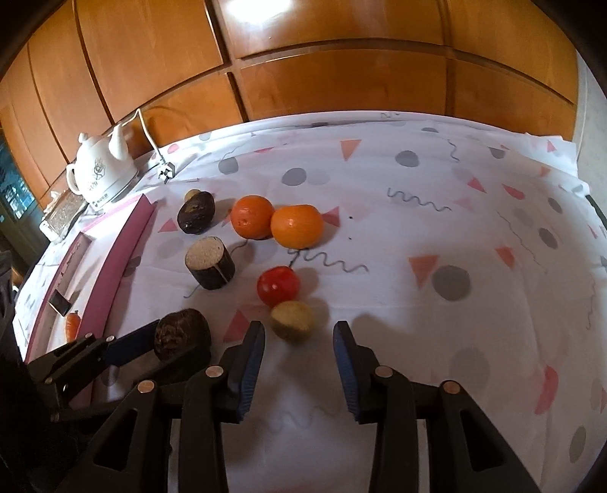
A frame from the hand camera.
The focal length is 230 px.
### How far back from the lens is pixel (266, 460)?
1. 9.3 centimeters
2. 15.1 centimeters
1.

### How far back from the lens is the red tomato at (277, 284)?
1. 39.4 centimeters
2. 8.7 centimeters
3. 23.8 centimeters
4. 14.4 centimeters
4.

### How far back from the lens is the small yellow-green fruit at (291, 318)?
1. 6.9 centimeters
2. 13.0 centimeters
2.

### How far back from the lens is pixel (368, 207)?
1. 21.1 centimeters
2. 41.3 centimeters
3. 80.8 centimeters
1.

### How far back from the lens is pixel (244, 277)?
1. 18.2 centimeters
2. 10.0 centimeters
1.

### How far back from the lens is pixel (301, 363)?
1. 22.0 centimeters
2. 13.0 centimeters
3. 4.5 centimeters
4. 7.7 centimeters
2.

